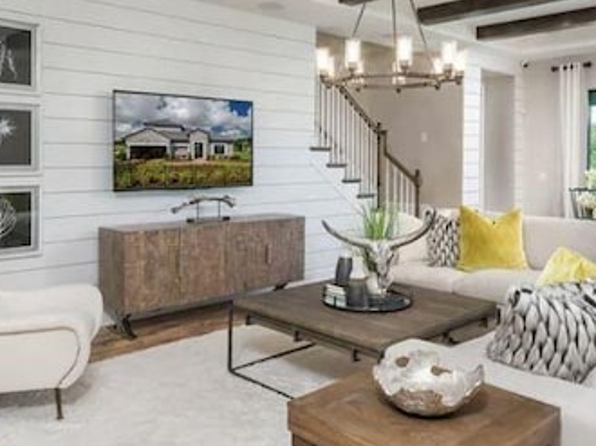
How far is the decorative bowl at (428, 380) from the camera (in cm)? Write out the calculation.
Edges: (372, 368), (476, 394)
Actual span ≈ 31.1 cm
Apparent span = √((476 - 372)² + (394 - 368)²) = 107 px
Focal length ≈ 610 px
Depth = focal length · actual span / apparent span = 610 · 31.1 / 107 = 177.3 cm
